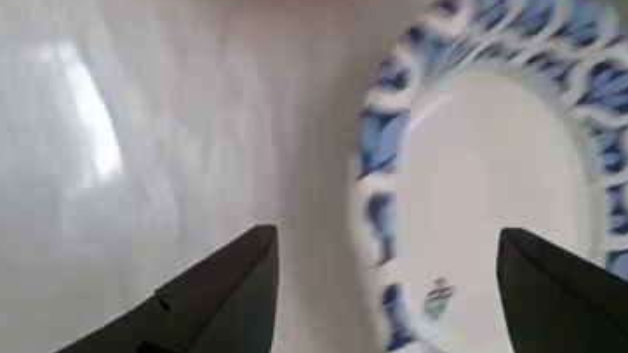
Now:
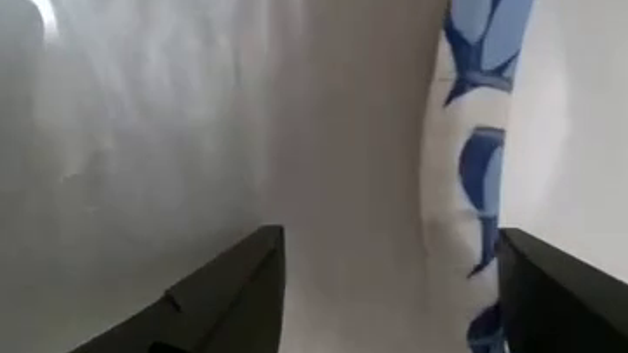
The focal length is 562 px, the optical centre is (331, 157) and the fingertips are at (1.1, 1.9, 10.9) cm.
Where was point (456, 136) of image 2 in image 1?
[362, 197]
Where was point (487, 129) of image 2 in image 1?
[380, 192]
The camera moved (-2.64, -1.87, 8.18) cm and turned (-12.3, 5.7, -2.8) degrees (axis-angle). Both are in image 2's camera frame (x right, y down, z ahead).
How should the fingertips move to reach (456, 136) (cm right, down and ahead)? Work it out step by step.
Match in image 1: (362, 197)
Lens distortion: small
With the camera's turn undone = (362, 197) rotated by (12.3, -5.7, 2.8) degrees = (307, 76)
Parallax in x = 307 - 456 = -149 px
Pixels from centre = 307 - 331 = -24 px
Depth = (focal length * move right - pixels from centre * move ahead) / parallax = (562 * (-2.64) - (-24) * 8.18) / (-149) = (-1483.68 - (-196.32)) / (-149) = -1287.36 / (-149) = 8.6 cm
Right of the camera = (x - centre x) * depth / focal length = (456 - 331) * 8.6 / 562 = 1.9 cm
Down from the camera = (y - centre y) * depth / focal length = (136 - 157) * 8.6 / 562 = -0.3 cm
From the fingertips = (right, down, depth) - fingertips = (1.9, -0.3, 8.6) - (1.1, 1.9, 10.9) = (0.8, -2.2, -2.3) cm
Would closing now pinch that exact spot? no
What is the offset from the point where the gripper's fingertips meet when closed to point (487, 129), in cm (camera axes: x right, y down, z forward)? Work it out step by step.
Match in image 1: (380, 192)
Lens distortion: small
With the camera's turn undone = (380, 192) rotated by (12.3, -5.7, 2.8) degrees = (325, 72)
Parallax in x = 325 - 487 = -162 px
Pixels from centre = 325 - 331 = -6 px
Depth = (focal length * move right - pixels from centre * move ahead) / parallax = (562 * (-2.64) - (-6) * 8.18) / (-162) = (-1483.68 - (-49.08)) / (-162) = -1434.6 / (-162) = 8.9 cm
Right of the camera = (x - centre x) * depth / focal length = (487 - 331) * 8.9 / 562 = 2.5 cm
Down from the camera = (y - centre y) * depth / focal length = (129 - 157) * 8.9 / 562 = -0.4 cm
From the fingertips = (right, down, depth) - fingertips = (2.5, -0.4, 8.9) - (1.1, 1.9, 10.9) = (1.4, -2.3, -2.0) cm
Would closing now pinch that exact spot? no
